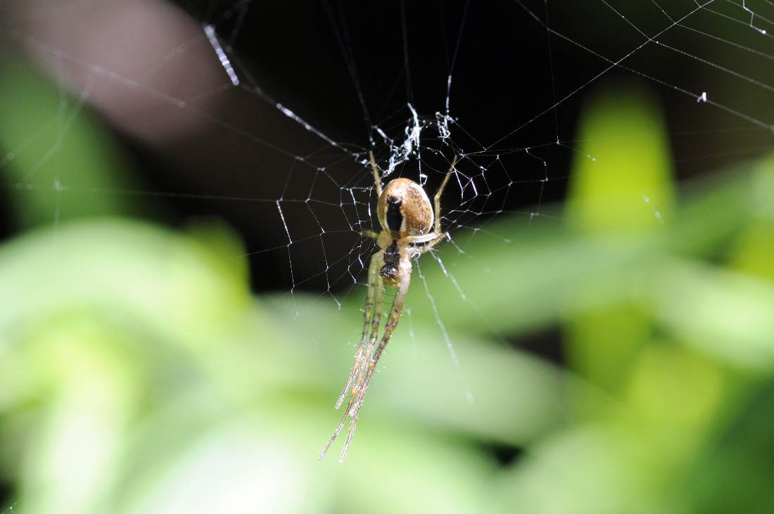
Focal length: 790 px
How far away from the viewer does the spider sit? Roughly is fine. 0.05 meters
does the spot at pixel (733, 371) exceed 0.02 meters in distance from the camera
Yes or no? yes
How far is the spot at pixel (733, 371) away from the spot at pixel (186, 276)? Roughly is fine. 0.03 meters
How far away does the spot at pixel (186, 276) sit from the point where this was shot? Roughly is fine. 0.05 meters
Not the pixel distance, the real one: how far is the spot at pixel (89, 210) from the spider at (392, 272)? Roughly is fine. 0.02 meters
